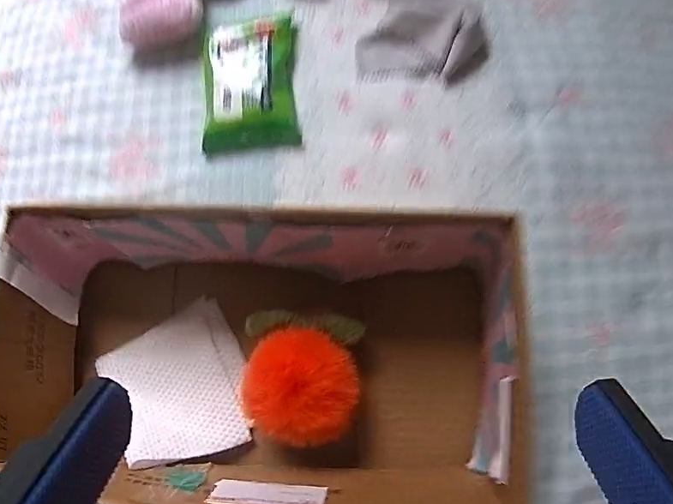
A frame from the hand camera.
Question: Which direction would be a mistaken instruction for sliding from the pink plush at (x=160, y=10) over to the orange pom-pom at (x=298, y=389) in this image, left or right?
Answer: left

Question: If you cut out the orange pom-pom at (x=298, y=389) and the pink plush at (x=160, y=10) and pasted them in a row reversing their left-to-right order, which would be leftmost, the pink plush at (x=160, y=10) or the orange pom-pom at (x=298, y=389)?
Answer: the orange pom-pom

